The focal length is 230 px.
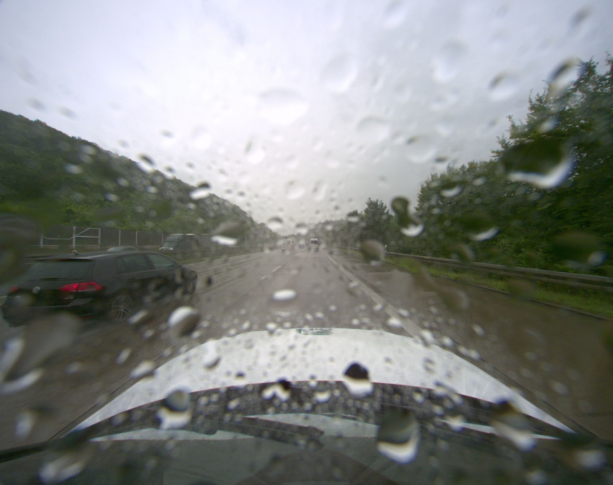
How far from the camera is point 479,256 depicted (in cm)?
1321

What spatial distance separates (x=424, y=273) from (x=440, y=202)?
8.93 meters

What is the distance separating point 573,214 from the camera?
9020mm

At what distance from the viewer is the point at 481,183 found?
13300mm

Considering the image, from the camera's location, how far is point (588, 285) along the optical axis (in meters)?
5.02

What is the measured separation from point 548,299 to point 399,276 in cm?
485

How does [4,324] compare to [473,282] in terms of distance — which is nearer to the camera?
[4,324]

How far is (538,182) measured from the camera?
34.3 feet

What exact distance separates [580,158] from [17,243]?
1971 inches

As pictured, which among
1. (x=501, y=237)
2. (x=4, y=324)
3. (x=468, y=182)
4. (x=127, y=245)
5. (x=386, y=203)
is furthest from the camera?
(x=127, y=245)

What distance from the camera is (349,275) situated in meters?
10.5

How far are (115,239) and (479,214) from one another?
5372 centimetres

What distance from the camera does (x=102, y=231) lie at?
39.4m

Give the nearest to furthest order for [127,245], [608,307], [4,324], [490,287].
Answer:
[4,324]
[608,307]
[490,287]
[127,245]

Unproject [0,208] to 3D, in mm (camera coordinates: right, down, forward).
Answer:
(-39815, -4171, 29407)

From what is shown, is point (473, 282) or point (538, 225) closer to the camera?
point (473, 282)

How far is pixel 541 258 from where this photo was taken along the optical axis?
9439mm

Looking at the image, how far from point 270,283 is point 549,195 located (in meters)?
13.0

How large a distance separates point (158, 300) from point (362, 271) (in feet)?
29.2

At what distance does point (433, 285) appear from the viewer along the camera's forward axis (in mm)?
7728

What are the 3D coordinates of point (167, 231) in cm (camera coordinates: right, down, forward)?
(-3496, -225, 5593)

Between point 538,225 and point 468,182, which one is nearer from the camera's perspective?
point 538,225

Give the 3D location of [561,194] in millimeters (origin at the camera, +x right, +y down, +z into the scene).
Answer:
(11171, -2064, 10211)
